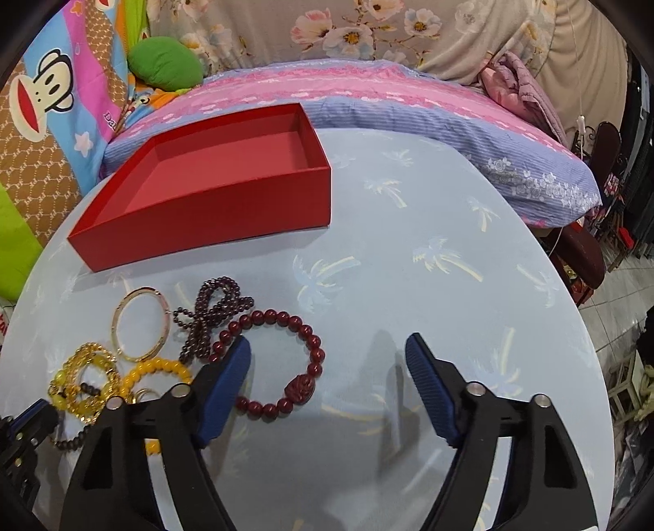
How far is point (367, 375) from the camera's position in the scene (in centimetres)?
12.5

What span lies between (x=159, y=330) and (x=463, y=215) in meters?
0.27

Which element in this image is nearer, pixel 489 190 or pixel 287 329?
pixel 287 329

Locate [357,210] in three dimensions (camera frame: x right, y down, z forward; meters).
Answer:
(0.025, -0.055, 0.210)

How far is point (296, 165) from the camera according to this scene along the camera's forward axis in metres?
0.26

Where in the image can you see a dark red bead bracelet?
(282, 359)

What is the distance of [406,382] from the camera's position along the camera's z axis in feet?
0.40

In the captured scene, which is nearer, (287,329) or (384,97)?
(287,329)

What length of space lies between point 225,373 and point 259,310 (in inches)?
2.67

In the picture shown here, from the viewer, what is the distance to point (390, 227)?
0.20 metres

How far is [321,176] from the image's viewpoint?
0.519 ft

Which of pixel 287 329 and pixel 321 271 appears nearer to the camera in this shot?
pixel 287 329

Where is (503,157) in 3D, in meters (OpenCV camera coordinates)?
(0.339, -0.227, 0.365)

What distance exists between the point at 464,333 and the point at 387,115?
1.249 feet

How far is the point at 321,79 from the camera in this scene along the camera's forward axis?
1.862 ft

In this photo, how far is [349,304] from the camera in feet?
0.50

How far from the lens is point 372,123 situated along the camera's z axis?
1.212 ft

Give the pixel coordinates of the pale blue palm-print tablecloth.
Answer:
[429, 228]

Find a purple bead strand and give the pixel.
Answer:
[212, 314]

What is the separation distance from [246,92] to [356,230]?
20.95 inches
